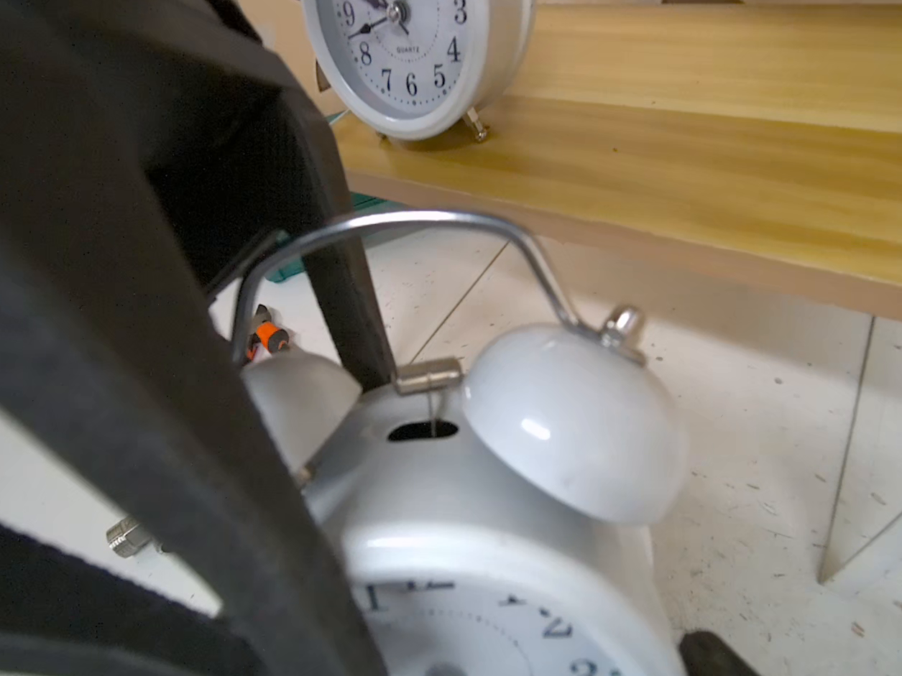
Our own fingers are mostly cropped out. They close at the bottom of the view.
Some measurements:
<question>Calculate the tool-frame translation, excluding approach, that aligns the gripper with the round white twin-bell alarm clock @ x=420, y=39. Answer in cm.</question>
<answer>1.3 left; 11.9 up</answer>
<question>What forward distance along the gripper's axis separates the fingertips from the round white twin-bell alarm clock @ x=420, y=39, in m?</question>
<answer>0.160</answer>
